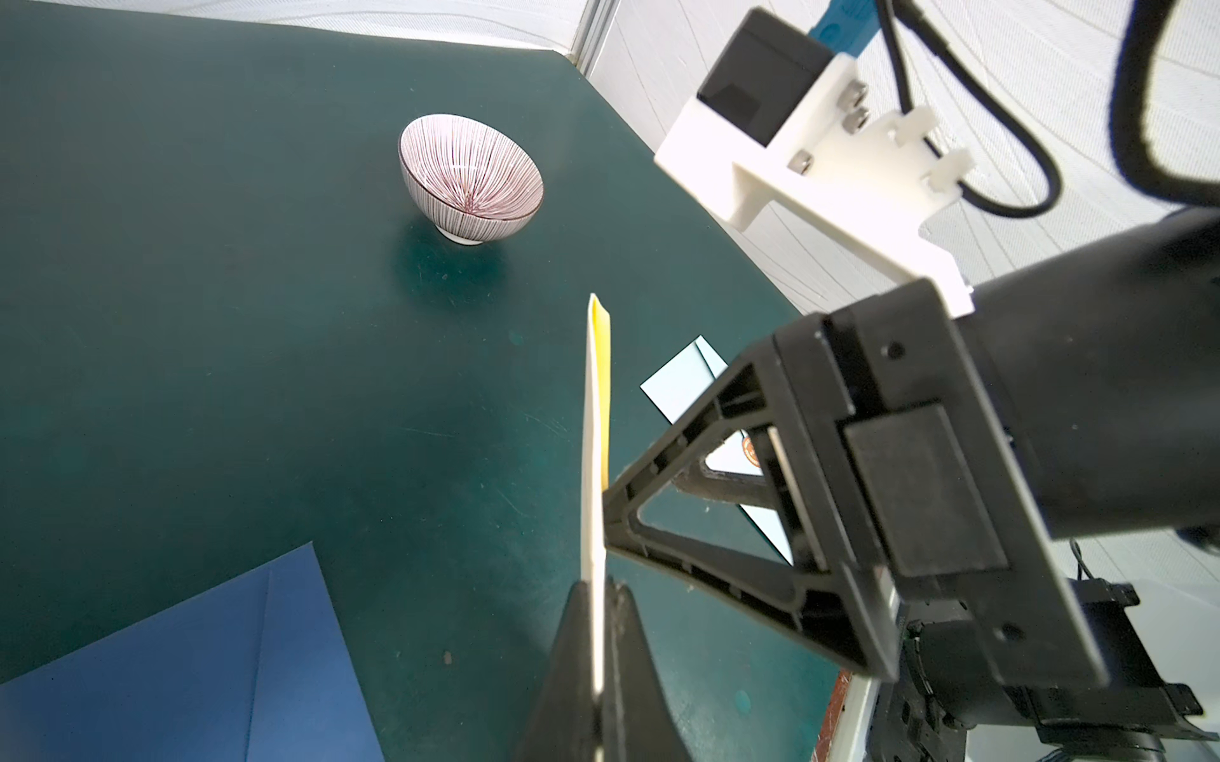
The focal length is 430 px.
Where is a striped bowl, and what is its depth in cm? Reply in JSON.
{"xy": [471, 174], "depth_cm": 37.8}
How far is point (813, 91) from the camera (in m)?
0.108
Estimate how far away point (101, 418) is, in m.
0.205
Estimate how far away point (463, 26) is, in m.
0.536
